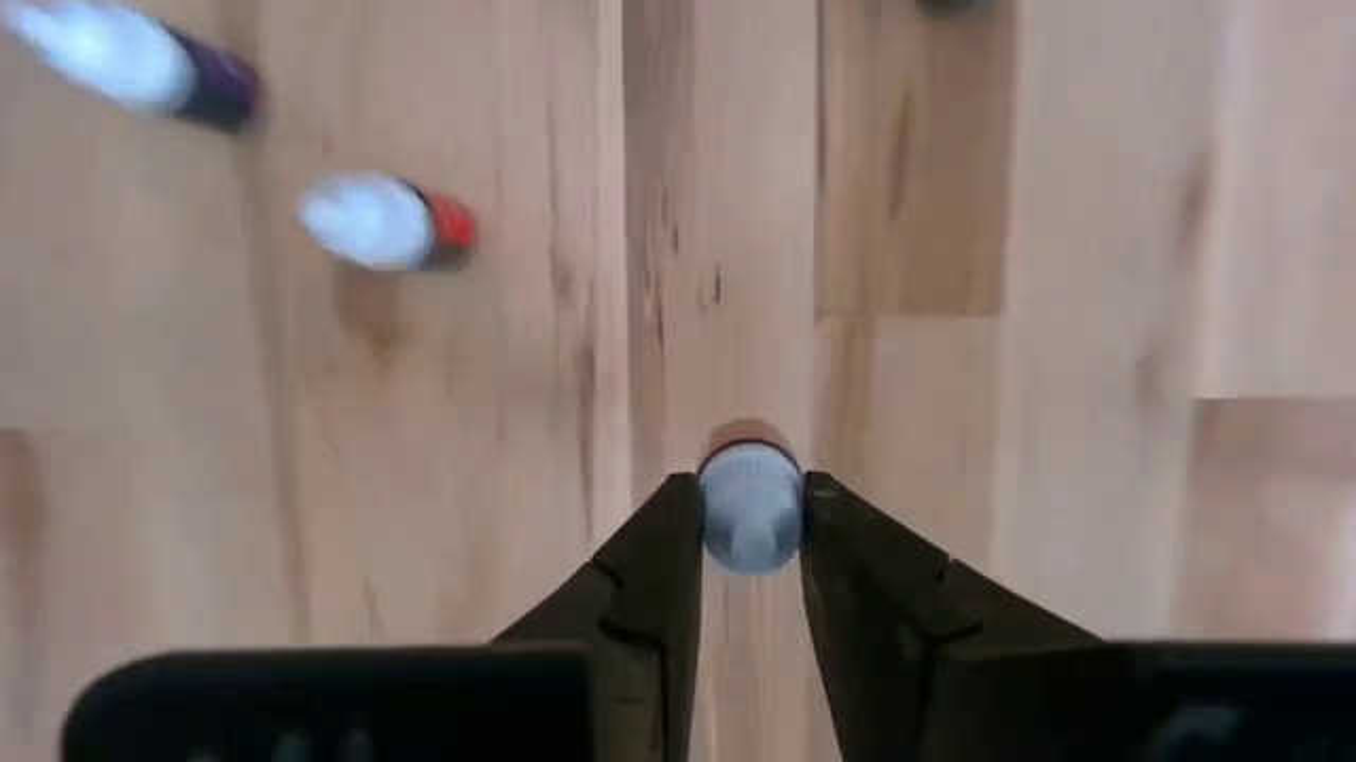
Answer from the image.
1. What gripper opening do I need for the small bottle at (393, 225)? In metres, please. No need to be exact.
0.02 metres
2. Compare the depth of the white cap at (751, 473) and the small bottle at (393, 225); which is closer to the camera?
the white cap
